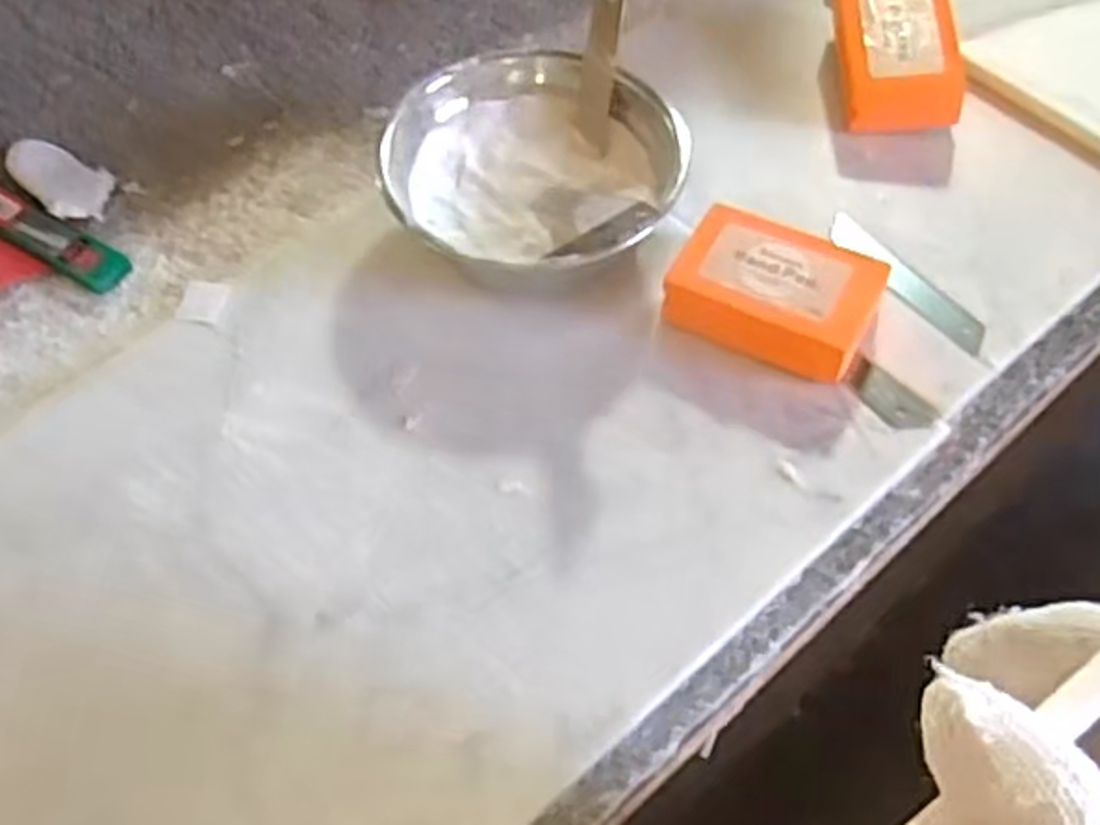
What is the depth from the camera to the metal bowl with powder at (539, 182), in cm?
55.8
